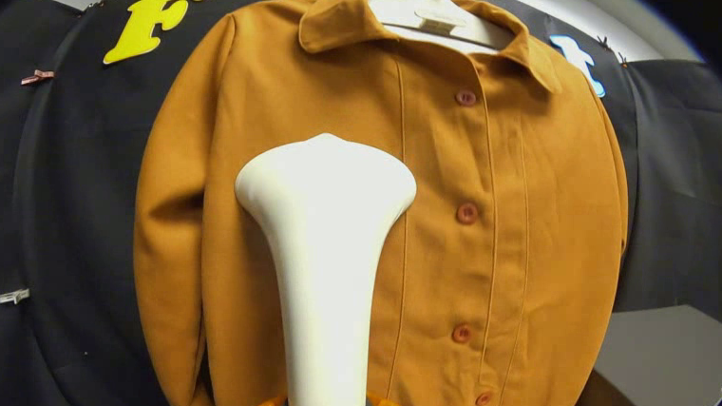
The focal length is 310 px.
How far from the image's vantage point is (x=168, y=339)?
0.167 meters

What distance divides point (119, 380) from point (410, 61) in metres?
0.940

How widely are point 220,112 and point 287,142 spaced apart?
0.180 feet

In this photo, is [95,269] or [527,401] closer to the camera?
[527,401]

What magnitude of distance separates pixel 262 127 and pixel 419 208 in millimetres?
116

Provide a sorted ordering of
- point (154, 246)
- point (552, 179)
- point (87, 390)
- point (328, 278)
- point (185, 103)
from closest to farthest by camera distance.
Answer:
point (328, 278), point (154, 246), point (185, 103), point (552, 179), point (87, 390)

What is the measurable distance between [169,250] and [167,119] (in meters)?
0.107

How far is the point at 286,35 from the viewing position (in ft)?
0.668

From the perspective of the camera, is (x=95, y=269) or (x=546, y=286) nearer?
(x=546, y=286)

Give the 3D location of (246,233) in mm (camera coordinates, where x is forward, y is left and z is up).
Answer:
(178, 69, -19)

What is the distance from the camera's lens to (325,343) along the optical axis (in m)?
0.105

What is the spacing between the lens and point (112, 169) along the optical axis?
50.4 centimetres

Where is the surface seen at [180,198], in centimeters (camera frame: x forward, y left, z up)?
(17.8, 11.5, 0.9)

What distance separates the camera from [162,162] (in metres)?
0.176

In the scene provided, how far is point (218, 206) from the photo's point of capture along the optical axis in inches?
7.02

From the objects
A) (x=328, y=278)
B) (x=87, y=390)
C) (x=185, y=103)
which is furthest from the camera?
(x=87, y=390)

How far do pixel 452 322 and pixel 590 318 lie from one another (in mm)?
140

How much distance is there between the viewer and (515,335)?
197 millimetres

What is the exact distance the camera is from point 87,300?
482mm

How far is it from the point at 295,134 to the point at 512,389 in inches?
11.01

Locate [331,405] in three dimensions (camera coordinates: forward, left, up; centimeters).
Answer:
(9.3, 1.0, -8.6)

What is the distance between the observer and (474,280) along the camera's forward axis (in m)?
0.197

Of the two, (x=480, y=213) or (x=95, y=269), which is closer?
(x=480, y=213)
